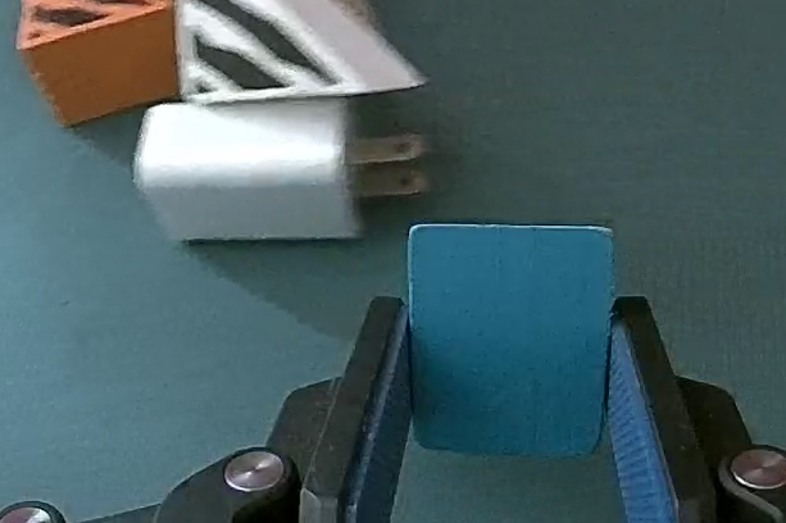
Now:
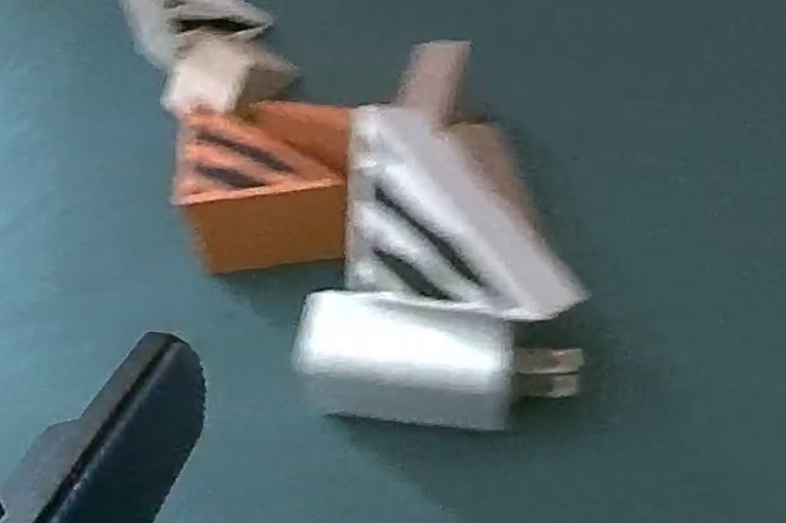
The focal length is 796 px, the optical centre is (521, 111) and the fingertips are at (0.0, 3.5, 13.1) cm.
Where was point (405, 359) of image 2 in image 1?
[241, 160]
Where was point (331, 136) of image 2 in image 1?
out of view
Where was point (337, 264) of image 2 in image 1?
[177, 84]
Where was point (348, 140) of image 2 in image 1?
out of view
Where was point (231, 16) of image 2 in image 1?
out of view
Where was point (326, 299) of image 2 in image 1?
[160, 111]
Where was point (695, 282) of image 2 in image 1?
[551, 77]
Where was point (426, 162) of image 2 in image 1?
out of view
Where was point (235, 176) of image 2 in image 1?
[73, 15]
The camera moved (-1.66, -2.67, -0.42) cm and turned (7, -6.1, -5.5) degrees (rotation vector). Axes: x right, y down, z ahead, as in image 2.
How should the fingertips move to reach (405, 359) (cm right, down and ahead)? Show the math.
In image 1: (241, 160)
Lens distortion: too large to triangulate
Depth ≈ 15.1 cm
Right of the camera ≈ -2.3 cm
Down from the camera ≈ 4.9 cm
From the fingertips = (right, down, depth) - fingertips = (-2.3, 4.9, 15.1) - (0.0, 3.5, 13.1) = (-2.3, 1.4, 2.0) cm
Between the fingers? no
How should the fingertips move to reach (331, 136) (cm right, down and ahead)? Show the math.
In image 1: out of view, so can't triangulate
Depth ≈ 18.7 cm
Right of the camera = (x - centre x) × depth / focal length = (331 - 521) × 18.7 / 796 = -4.5 cm
Down from the camera = (y - centre y) × depth / focal length = (136 - 111) × 18.7 / 796 = 0.6 cm
From the fingertips = (right, down, depth) - fingertips = (-4.5, 0.6, 18.7) - (0.0, 3.5, 13.1) = (-4.5, -2.9, 5.6) cm
Between the fingers? no
